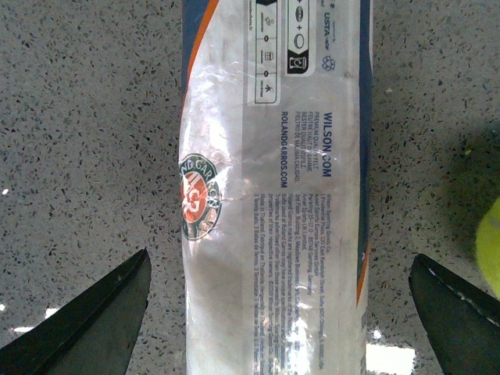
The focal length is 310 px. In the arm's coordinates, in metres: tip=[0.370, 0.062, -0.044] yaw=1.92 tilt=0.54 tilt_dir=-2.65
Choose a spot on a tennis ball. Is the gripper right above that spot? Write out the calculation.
Tennis ball: pixel (485, 263)
Going straight down, the gripper lands at: (274, 261)
Error right in the picture ≈ 0.096 m
Error up in the picture ≈ -0.008 m
Picture right, in the arm's axes = (cos(yaw), sin(yaw)) = (cos(1.92), sin(1.92)) = (-0.342, 0.940)
Picture up, in the arm's axes = (-sin(yaw), cos(yaw)) = (-0.940, -0.342)
Move = error right × picture right + error up × picture up = 0.096 × (-0.342, 0.940) + (-0.008) × (-0.940, -0.342) = (-0.025, 0.093) m
Goal = tip + move = (0.370, 0.062) + (-0.025, 0.093) = (0.345, 0.155) m
Length of the move = √((-0.025)² + 0.093²) = 0.096 m
Lined up (within 0.02 m)? 0.096 ≥ 0.02, so no
